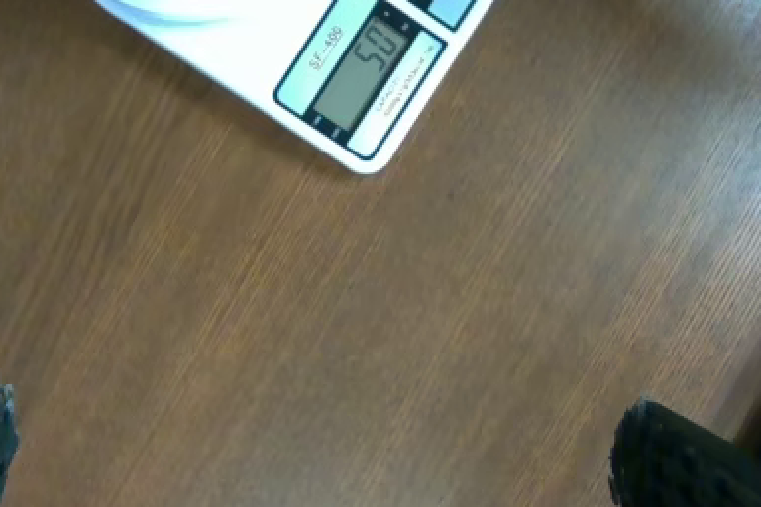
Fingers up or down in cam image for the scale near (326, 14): Up
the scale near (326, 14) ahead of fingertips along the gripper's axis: 233 millimeters
